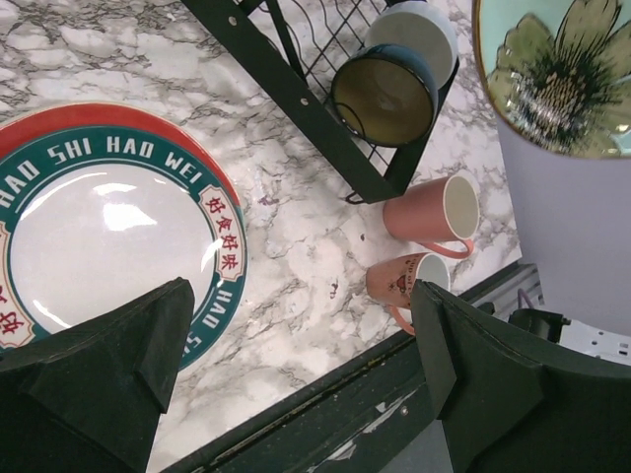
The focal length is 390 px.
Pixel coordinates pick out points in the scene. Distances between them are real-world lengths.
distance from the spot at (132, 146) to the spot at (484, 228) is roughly 61.4cm
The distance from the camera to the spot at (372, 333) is 50.3cm.
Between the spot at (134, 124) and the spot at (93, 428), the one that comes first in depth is the spot at (93, 428).
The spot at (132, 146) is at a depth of 30.8cm.
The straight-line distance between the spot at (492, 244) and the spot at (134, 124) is 64.3cm.
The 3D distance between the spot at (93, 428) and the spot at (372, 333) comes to 44.1cm.
